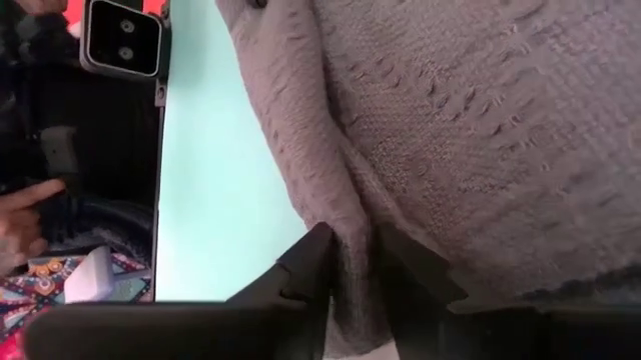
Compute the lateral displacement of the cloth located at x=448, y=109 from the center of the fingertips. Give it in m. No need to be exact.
right 0.03 metres
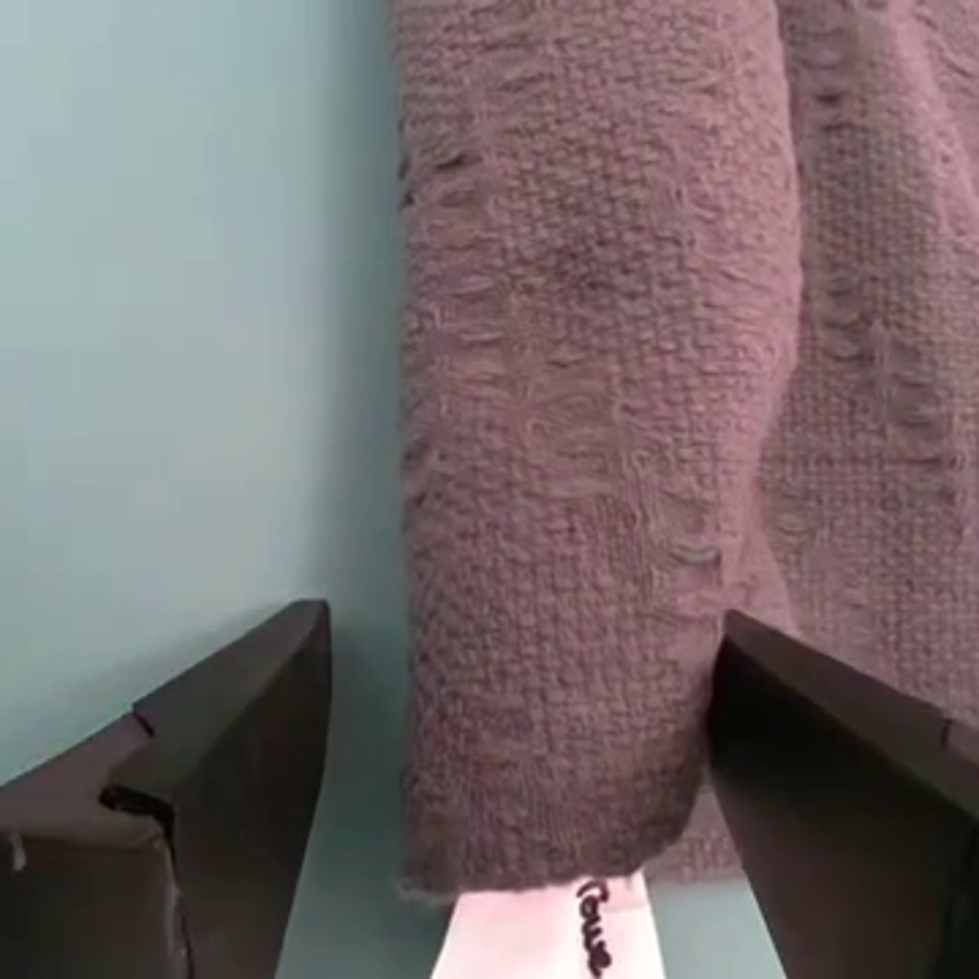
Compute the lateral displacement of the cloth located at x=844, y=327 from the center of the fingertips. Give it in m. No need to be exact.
right 0.05 metres
